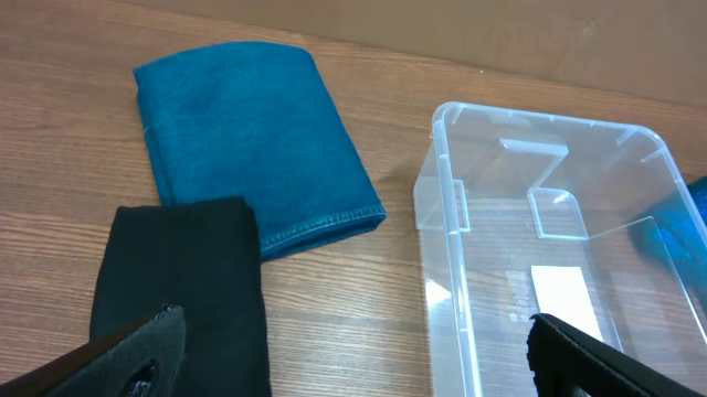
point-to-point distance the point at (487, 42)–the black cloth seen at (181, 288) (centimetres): 57.8
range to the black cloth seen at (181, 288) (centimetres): 31.3
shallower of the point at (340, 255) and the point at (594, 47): point at (340, 255)
